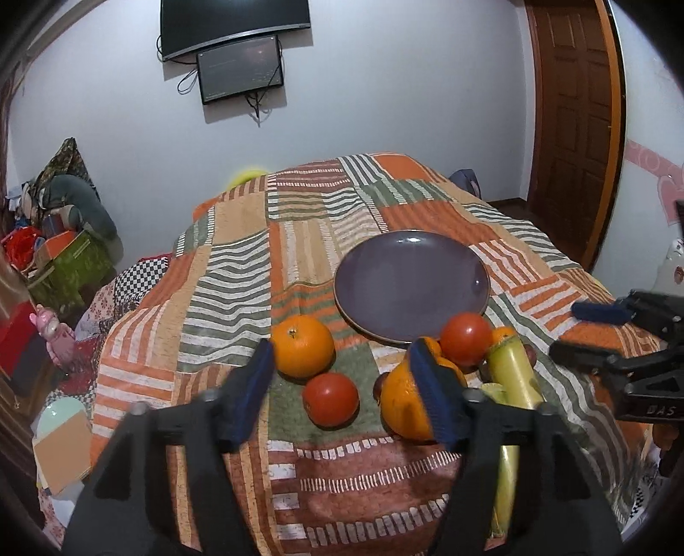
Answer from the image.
pixel (240, 406) depth value - 0.067 metres
pixel (449, 191) depth value - 0.581 metres
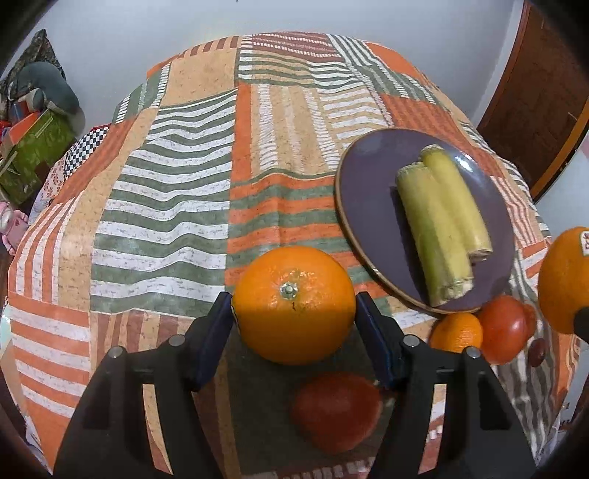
pixel (278, 68) depth value - 0.284 metres
pixel (293, 267) depth value - 0.103 metres
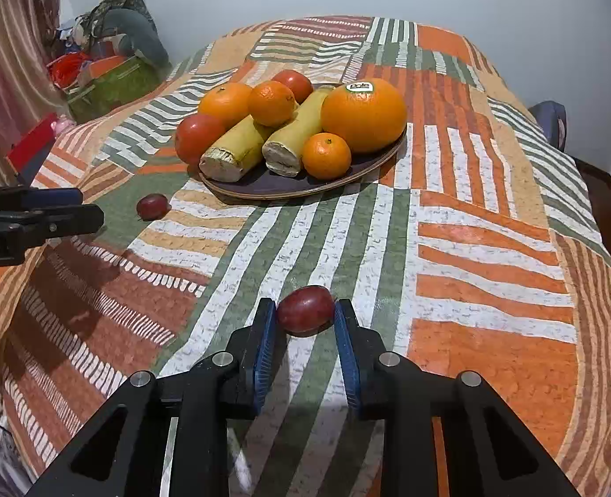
pixel (355, 221) depth value - 0.166 metres
pixel (169, 54) depth value - 1.159 metres
